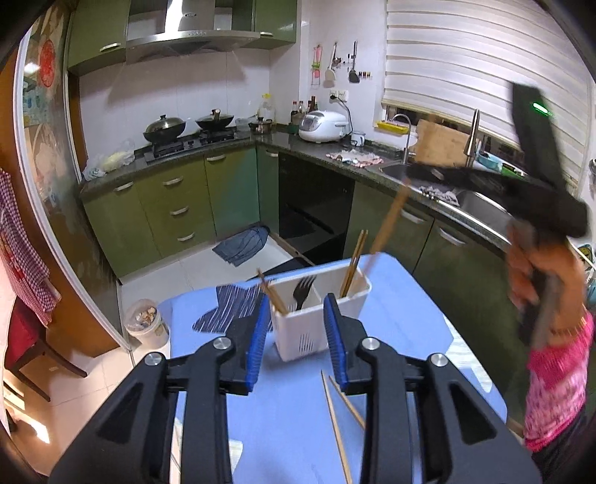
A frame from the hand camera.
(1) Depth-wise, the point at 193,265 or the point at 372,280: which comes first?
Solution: the point at 372,280
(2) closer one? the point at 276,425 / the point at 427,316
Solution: the point at 276,425
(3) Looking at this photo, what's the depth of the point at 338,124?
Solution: 1.338 metres
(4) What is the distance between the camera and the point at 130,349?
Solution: 0.979 metres
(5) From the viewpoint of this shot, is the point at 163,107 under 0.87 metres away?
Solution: no
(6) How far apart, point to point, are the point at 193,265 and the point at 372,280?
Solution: 1.431 metres
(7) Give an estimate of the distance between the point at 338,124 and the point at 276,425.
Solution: 1.539 metres
